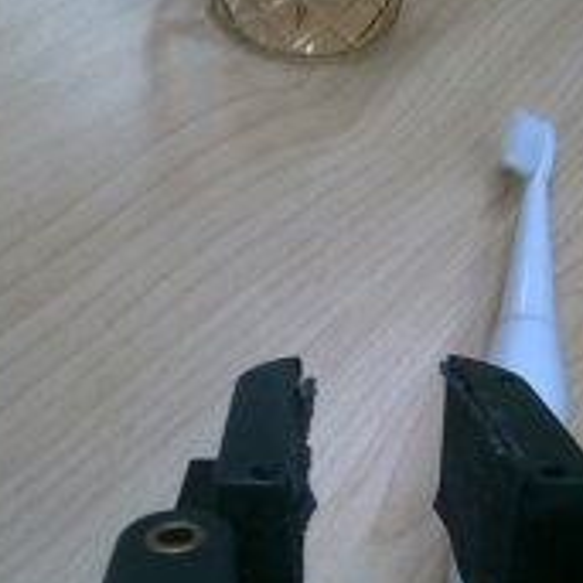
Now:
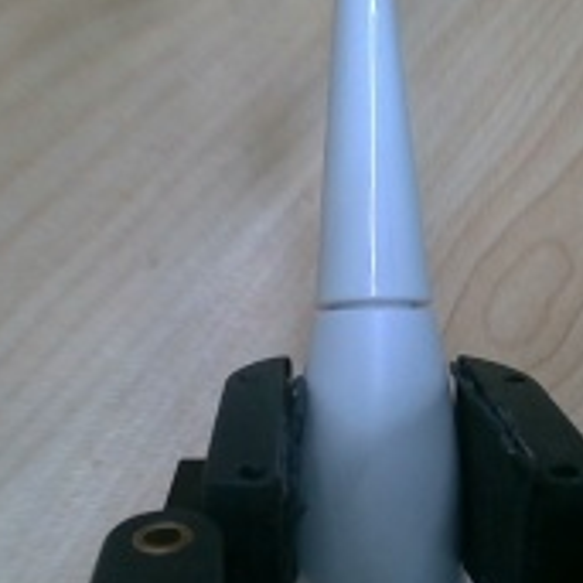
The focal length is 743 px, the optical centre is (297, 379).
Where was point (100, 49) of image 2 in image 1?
[292, 162]
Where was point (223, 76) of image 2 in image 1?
[367, 183]
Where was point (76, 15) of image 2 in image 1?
[278, 143]
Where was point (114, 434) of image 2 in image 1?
hidden
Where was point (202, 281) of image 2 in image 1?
[351, 293]
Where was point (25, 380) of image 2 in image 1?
[235, 339]
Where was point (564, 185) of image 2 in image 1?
out of view
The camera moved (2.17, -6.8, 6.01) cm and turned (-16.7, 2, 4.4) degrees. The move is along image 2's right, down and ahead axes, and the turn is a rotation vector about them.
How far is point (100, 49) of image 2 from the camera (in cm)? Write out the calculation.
Same point in image 1: (292, 162)
Lens distortion: small
With the camera's turn undone = (292, 162) rotated by (16.7, -2, -4.4) degrees = (235, -101)
Parallax in y = -101 - 49 = -150 px
Pixels from centre = -101 - 379 = -480 px
Depth = (focal length * move down - pixels from centre * move ahead) / parallax = (743 * (-6.8) - (-480) * 6.01) / (-150) = (-5052.4 - (-2884.8)) / (-150) = -2167.6 / (-150) = 14.5 cm
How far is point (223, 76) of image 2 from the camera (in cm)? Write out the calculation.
Same point in image 1: (367, 183)
Lens distortion: small
With the camera's turn undone = (367, 183) rotated by (16.7, -2, -4.4) degrees = (322, -80)
Parallax in y = -80 - 76 = -156 px
Pixels from centre = -80 - 379 = -459 px
Depth = (focal length * move down - pixels from centre * move ahead) / parallax = (743 * (-6.8) - (-459) * 6.01) / (-156) = (-5052.4 - (-2758.59)) / (-156) = -2293.81 / (-156) = 14.7 cm
